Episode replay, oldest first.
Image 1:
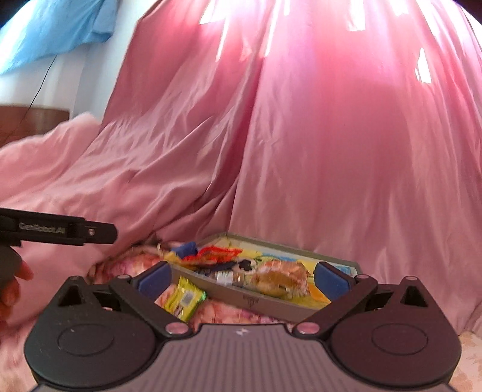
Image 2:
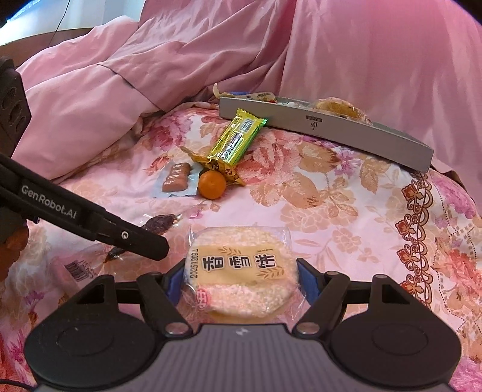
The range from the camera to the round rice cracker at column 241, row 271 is 4.7 inches.
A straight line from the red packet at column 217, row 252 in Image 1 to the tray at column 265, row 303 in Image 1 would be 7.4 inches long.
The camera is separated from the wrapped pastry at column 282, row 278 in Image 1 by 12.7 inches.
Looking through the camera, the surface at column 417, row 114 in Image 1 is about 16.2 inches away.
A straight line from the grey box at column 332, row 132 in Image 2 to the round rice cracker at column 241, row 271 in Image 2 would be 9.6 inches long.
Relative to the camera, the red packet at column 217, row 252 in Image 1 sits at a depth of 17.9 inches.
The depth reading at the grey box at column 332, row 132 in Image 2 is 10.9 inches.
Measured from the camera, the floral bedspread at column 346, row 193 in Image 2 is 10.7 inches away.
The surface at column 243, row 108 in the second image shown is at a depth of 12.9 inches.
